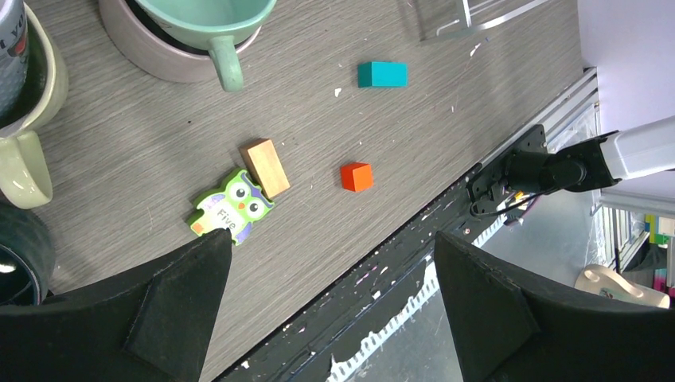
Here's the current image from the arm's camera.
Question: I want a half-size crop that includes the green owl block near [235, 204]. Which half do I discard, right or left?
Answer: right

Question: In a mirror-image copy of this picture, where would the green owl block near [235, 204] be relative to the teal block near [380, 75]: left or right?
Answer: right

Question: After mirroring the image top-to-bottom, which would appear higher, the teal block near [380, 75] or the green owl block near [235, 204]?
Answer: the green owl block

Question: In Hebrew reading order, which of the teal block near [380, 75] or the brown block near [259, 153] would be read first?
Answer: the teal block

